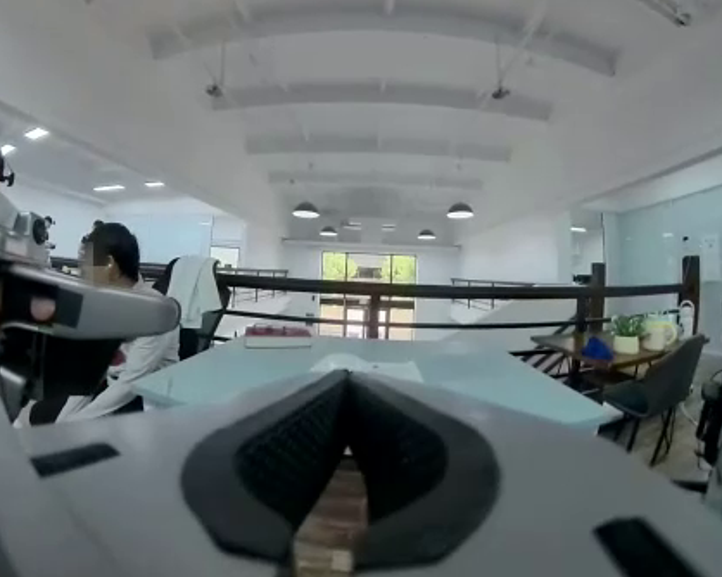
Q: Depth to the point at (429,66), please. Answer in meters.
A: 2.700 m
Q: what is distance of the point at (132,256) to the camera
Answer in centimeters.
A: 81.5 cm
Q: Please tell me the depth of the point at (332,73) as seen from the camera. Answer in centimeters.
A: 292.1 cm
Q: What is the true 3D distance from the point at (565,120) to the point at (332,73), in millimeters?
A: 3865 mm
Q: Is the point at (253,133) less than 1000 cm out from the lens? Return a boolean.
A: true
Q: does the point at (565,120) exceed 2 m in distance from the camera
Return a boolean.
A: true
